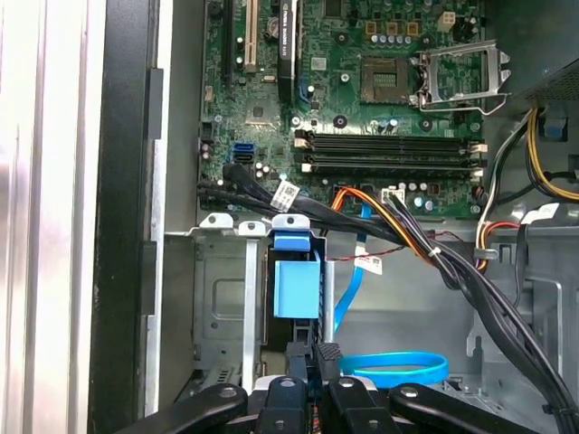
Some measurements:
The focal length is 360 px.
Operator: How much distance separates the camera from point (468, 370) in cm? Reply in plain English.
Robot: As far as I can tell, point (468, 370) is 31.9 cm from the camera.
Operator: What's the depth to point (308, 89) in cm? Reply in plain English.
Robot: From the lens, point (308, 89) is about 30.1 cm away.
Operator: How far does the camera sit from point (53, 105) in cm? Reply in plain English.
Robot: From where the picture was taken, point (53, 105) is about 32.9 cm away.
Operator: Find the difference in distance from the camera, point (441, 190) versus point (538, 223). Answer in cm. Reply in plain English.
Robot: The depth of point (441, 190) exceeds that of point (538, 223) by 7.3 cm.
Operator: What's the range from the camera to point (225, 293) in cm? Reply in plain English.
Robot: Point (225, 293) is at a depth of 31.8 cm.
Operator: Work out how far point (194, 185) is from the camera's viewpoint. Answer in cm. Reply in plain English.
Robot: As far as I can tell, point (194, 185) is 29.0 cm from the camera.
Operator: What is the Euclidean distance between point (225, 293) and point (53, 105) in cm? Reply in plain English.
Robot: Between point (225, 293) and point (53, 105), the distance is 23.6 cm.
